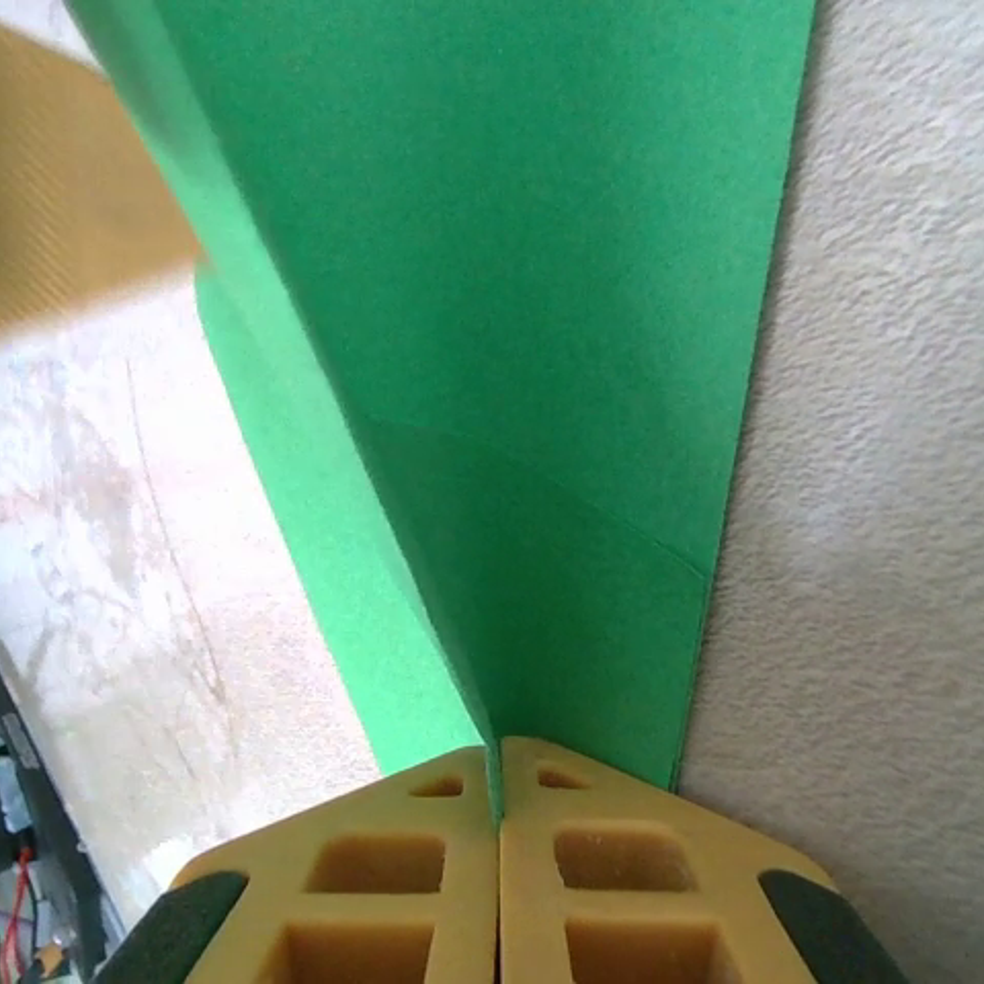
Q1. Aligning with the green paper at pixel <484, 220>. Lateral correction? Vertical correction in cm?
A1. left: 0.2 centimeters and up: 6.1 centimeters

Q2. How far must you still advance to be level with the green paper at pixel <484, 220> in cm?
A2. approximately 0.6 centimeters

